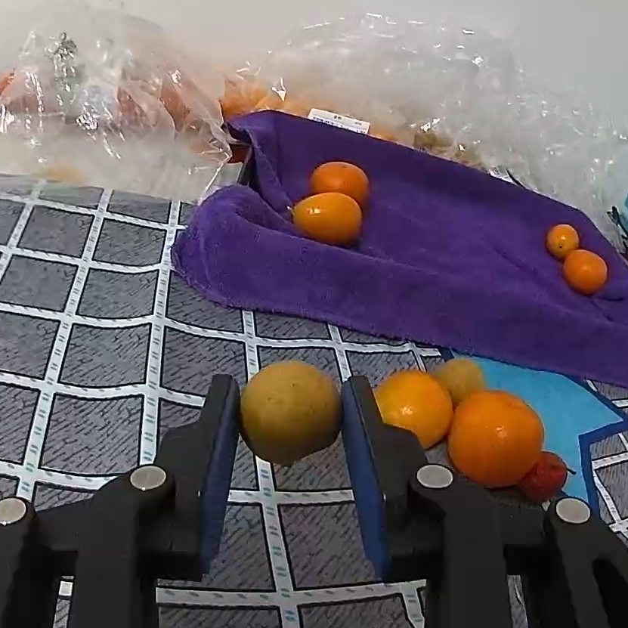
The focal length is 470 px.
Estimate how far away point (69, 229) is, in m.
0.23
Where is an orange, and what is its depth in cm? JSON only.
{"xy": [495, 440], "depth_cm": 15.4}
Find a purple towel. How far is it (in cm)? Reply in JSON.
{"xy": [437, 286], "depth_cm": 21.8}
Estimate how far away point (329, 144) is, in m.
0.38
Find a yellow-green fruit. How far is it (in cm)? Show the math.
Pixel: (289, 402)
Opposite edges: (267, 365), (309, 454)
Size in the image = sqrt((309 - 267)^2 + (454 - 365)^2) = 98 px
True size ≈ 2.4 cm
Distance from the camera = focal length * true size / size in the image = 470 * 2.4 / 98 = 11.5 cm
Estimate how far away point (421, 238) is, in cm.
32.0
